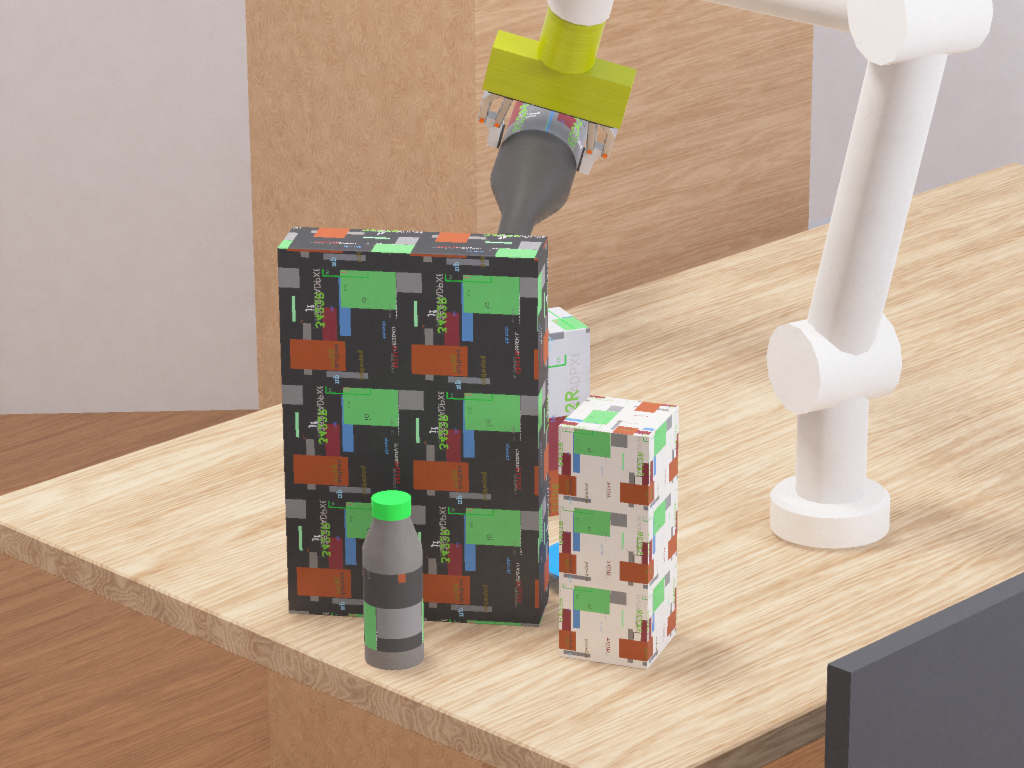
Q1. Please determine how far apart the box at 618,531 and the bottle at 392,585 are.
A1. 0.18m

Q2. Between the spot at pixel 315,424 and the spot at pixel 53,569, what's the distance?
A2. 0.34m

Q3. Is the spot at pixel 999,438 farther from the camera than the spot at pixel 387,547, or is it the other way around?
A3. the spot at pixel 999,438

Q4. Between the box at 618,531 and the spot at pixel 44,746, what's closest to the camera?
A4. the box at 618,531

